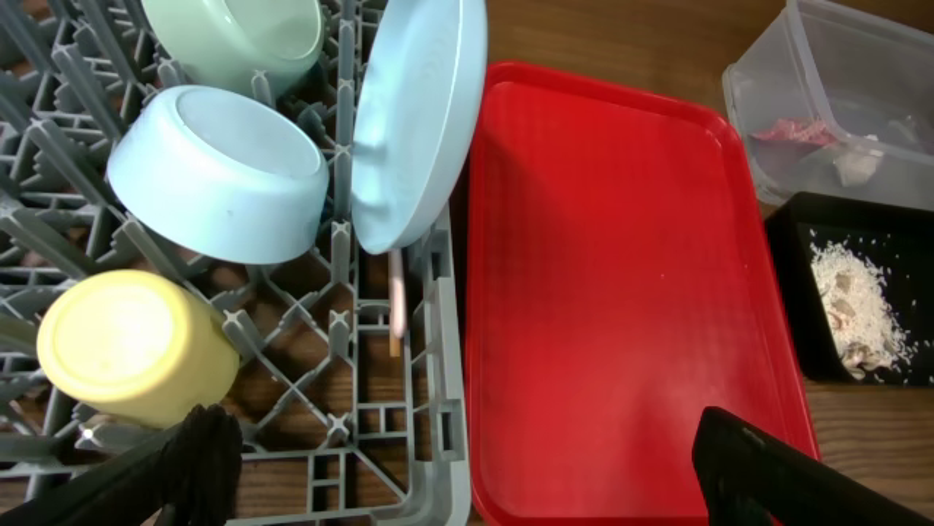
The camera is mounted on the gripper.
> Who is nearer to the camera, the yellow cup or the thin wooden chopstick?
the yellow cup
> Compute the real length of the yellow cup. I need it in cm.
9.4 centimeters
